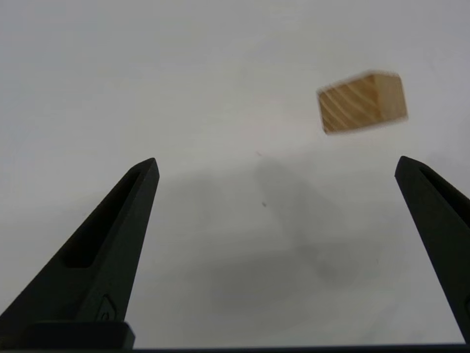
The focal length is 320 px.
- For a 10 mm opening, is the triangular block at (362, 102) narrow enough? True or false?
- false
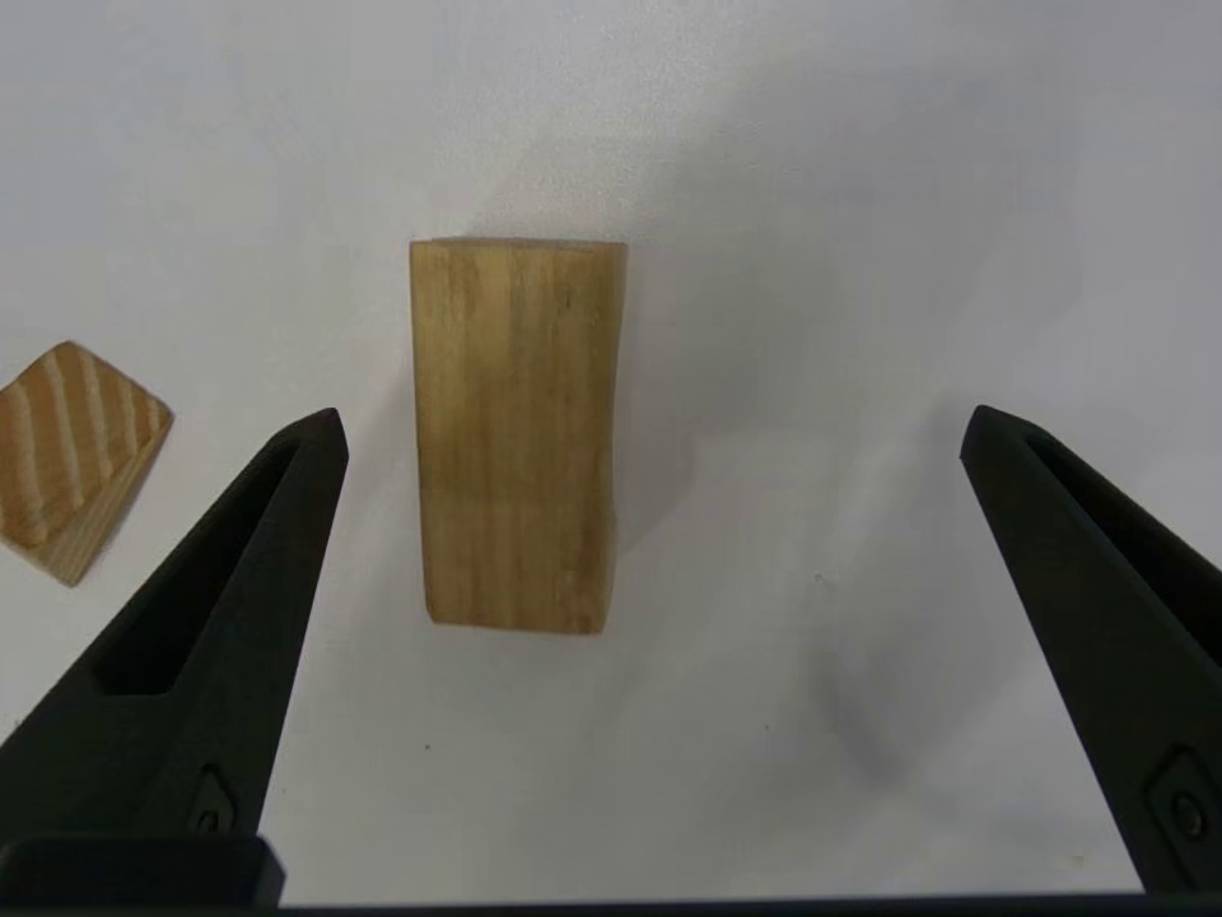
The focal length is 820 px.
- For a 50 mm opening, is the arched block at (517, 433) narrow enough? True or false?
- true
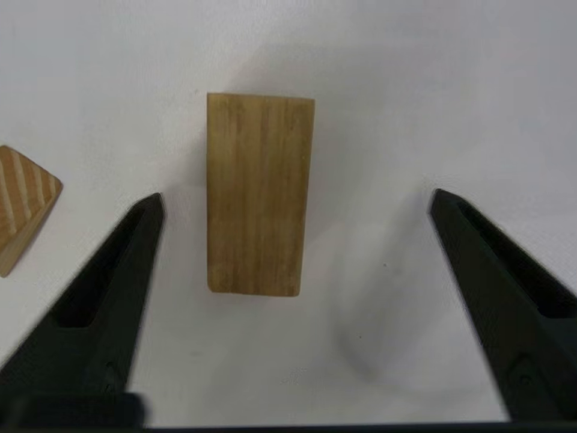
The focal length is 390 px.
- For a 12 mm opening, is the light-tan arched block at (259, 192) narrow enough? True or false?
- false
